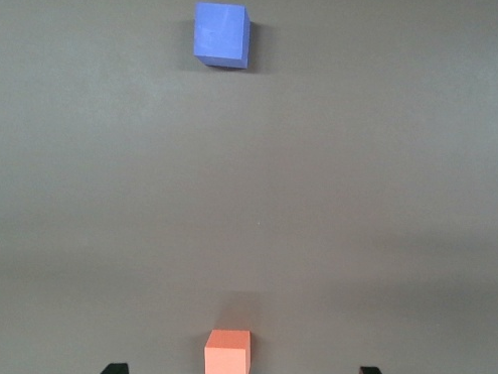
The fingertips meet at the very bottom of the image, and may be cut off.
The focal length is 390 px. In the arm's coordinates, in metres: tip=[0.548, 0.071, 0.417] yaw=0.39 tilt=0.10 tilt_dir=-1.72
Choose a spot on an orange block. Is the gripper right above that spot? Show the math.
Orange block: pixel (226, 351)
Going straight down, the gripper lands at: (277, 215)
Gap right in the image ~ -0.074 m
Gap up in the image ~ -0.195 m
Image right, in the arm's axes = (cos(yaw), sin(yaw)) = (cos(0.39), sin(0.39)) = (0.925, 0.380)
Image up, in the arm's axes = (-sin(yaw), cos(yaw)) = (-0.380, 0.925)
Move = gap right * image right + gap up * image up = -0.074 * (0.925, 0.380) + (-0.195) * (-0.380, 0.925) = (0.006, -0.208) m
New position = tip + move = (0.548, 0.071) + (0.006, -0.208) = (0.554, -0.137) m
Length of the move = sqrt(0.006**2 + (-0.208)**2) = 0.208 m
Lined up (within 0.02 m)? 0.208 >= 0.02, so no
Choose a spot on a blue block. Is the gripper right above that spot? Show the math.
Blue block: pixel (222, 25)
Going straight down, the gripper lands at: (277, 215)
Gap right in the image ~ -0.062 m
Gap up in the image ~ 0.242 m
Image right, in the arm's axes = (cos(yaw), sin(yaw)) = (cos(0.39), sin(0.39)) = (0.925, 0.380)
Image up, in the arm's axes = (-sin(yaw), cos(yaw)) = (-0.380, 0.925)
Move = gap right * image right + gap up * image up = -0.062 * (0.925, 0.380) + 0.242 * (-0.380, 0.925) = (-0.149, 0.200) m
New position = tip + move = (0.548, 0.071) + (-0.149, 0.200) = (0.399, 0.271) m
Length of the move = sqrt((-0.149)**2 + 0.200**2) = 0.249 m
Lined up (within 0.02 m)? 0.249 >= 0.02, so no
